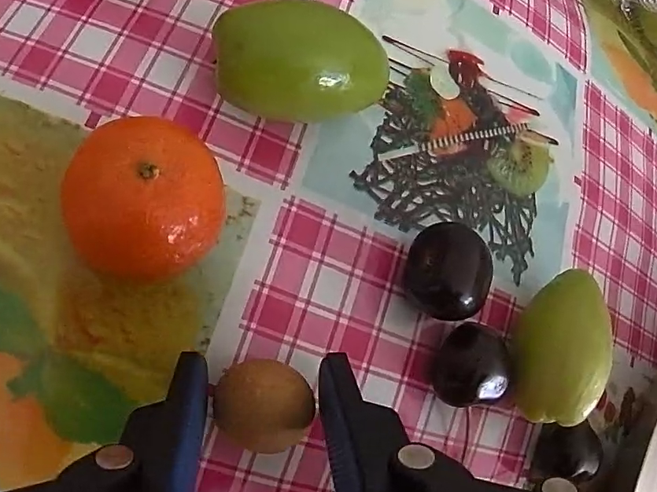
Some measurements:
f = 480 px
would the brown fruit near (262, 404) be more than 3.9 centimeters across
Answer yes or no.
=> No
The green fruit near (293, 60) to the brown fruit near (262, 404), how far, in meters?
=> About 0.088 meters apart.
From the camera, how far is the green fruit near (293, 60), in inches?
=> I'd say 4.8 inches.
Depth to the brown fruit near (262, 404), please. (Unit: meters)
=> It's about 0.113 meters away.
